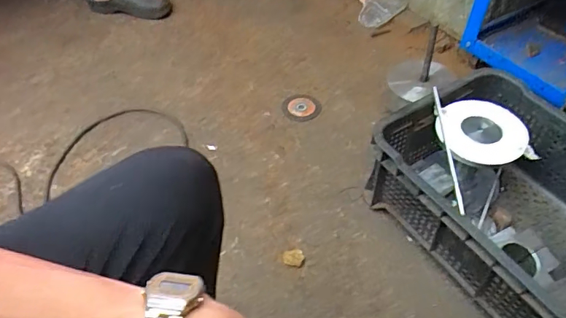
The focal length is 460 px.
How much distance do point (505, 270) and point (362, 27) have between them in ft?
3.112

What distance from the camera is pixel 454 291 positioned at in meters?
0.814

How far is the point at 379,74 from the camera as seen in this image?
1.210 m

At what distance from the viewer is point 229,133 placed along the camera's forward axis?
43.06 inches

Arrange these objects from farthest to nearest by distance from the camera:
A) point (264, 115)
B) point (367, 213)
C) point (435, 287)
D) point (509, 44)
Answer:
point (509, 44) > point (264, 115) > point (367, 213) > point (435, 287)

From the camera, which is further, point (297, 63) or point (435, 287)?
point (297, 63)

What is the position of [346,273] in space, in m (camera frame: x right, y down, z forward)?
(0.121, 0.216, 0.864)

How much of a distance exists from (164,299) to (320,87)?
1.033 m

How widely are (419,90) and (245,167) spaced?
441 mm

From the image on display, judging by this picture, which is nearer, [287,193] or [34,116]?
[287,193]

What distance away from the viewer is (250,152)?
3.492 feet

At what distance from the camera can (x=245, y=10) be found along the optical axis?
4.749 ft

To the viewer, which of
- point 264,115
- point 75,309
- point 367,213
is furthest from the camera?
point 264,115

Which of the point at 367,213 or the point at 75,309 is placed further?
the point at 367,213

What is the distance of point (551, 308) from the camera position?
624mm

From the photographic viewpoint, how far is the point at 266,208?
3.143 ft

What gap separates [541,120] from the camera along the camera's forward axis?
918 millimetres

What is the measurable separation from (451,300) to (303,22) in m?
0.960

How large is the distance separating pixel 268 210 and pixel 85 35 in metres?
0.911

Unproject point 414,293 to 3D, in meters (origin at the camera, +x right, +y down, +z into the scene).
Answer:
(0.236, 0.242, 0.818)

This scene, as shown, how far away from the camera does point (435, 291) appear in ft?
2.679

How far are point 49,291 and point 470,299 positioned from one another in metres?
0.724

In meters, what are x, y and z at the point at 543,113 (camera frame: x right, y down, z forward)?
(0.522, -0.091, 0.911)
